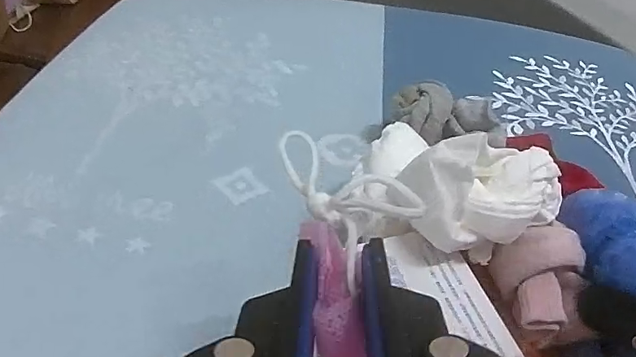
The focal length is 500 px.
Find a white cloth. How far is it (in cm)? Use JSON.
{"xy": [480, 193], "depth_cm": 18.4}
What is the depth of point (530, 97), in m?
0.372
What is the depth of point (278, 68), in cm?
37.2
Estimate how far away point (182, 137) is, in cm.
29.5
